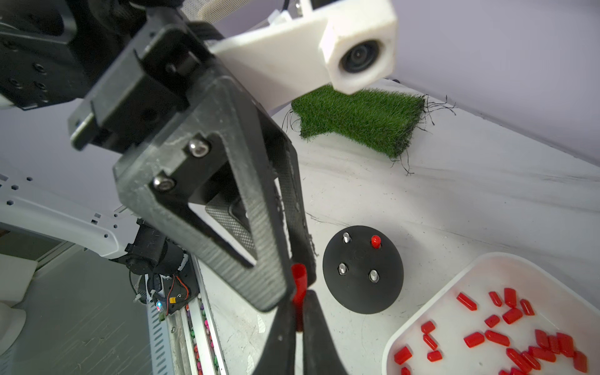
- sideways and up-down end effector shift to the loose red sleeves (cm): right: 26.6, down: 21.0
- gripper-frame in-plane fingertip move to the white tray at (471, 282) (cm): right: 26.9, down: 18.6
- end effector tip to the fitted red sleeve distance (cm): 21.1
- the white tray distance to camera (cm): 32.5
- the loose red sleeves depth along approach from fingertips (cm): 10.5
